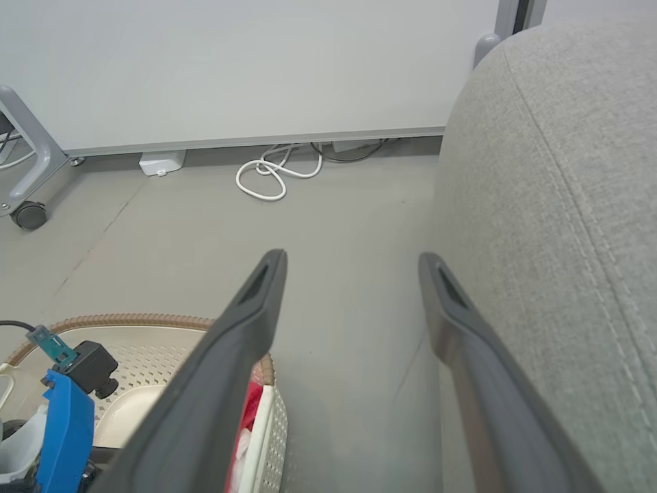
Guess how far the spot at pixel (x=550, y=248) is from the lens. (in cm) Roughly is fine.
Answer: Close to 13 centimetres.
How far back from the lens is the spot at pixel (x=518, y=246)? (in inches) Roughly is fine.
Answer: Its depth is about 6 inches.
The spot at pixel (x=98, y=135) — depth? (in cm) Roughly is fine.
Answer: Around 77 centimetres.
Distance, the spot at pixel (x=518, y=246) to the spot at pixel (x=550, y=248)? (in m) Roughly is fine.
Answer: Around 0.02 metres.
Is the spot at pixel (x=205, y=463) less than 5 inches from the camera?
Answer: yep
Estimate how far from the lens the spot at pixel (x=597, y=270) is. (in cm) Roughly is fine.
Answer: It's 11 centimetres away.
